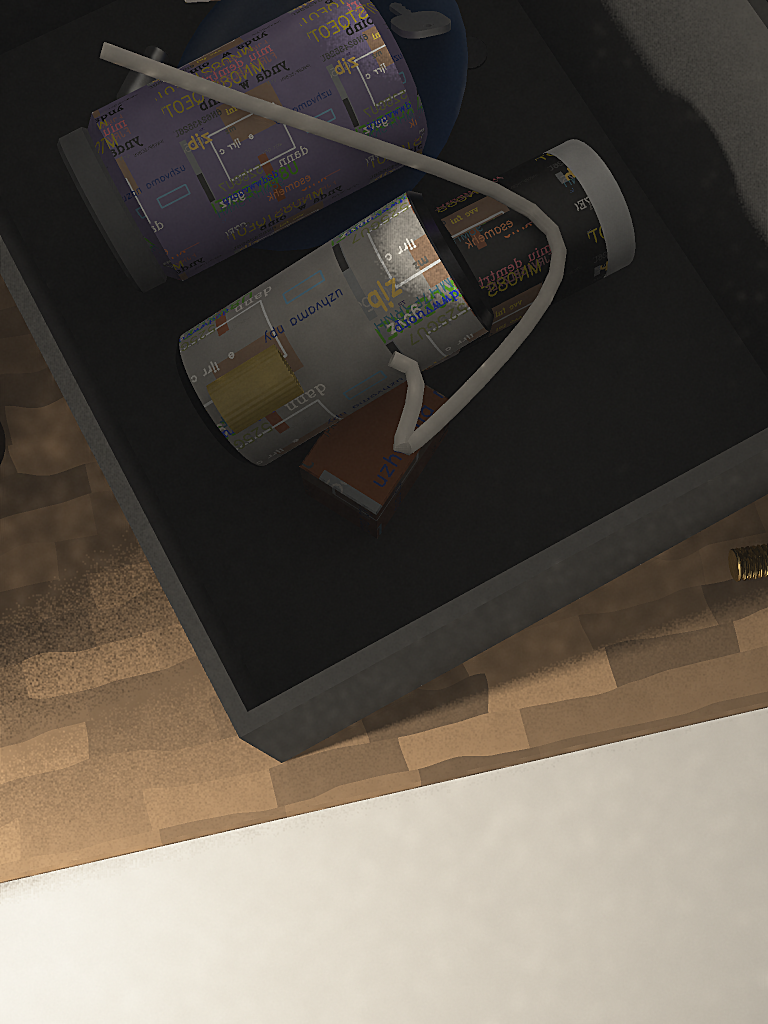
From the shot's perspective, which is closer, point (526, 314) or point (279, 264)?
point (526, 314)

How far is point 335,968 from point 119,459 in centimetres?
89.0

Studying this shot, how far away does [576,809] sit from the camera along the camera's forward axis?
124.7 cm

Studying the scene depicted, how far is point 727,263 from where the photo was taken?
595mm

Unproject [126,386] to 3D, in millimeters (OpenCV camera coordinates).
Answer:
(-126, -61, 616)

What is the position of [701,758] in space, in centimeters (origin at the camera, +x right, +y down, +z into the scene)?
(31.7, 24.6, 125.9)

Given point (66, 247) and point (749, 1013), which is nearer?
point (66, 247)

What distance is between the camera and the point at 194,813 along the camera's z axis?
56.9cm

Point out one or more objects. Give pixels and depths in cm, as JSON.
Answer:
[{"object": "can", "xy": [340, 325], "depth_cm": 49.8}, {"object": "box", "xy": [368, 461], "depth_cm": 55.5}]

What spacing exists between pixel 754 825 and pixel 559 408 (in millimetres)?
778

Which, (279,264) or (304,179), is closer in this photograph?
(304,179)

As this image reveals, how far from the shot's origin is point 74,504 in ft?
1.983

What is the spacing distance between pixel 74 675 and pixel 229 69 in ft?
0.916

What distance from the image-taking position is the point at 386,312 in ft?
1.624

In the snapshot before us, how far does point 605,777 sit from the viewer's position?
125.4 centimetres

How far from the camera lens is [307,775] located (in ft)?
1.881

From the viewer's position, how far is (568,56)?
64.4cm

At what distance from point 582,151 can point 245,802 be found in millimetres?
334
